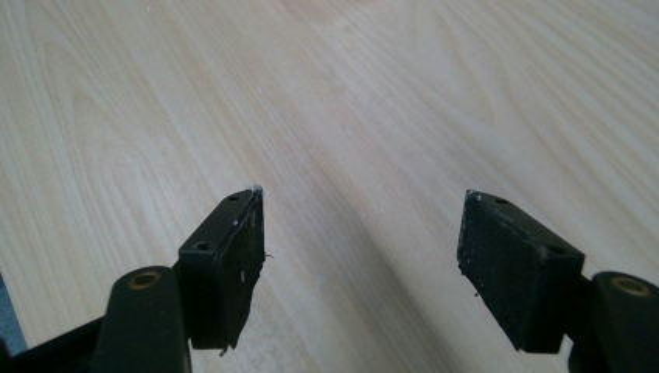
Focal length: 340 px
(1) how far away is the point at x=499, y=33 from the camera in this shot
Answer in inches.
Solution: 6.9 in
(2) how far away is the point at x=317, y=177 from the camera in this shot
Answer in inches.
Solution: 6.4 in
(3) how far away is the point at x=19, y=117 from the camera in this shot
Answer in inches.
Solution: 7.3 in
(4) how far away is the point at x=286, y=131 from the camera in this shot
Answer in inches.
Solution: 6.7 in
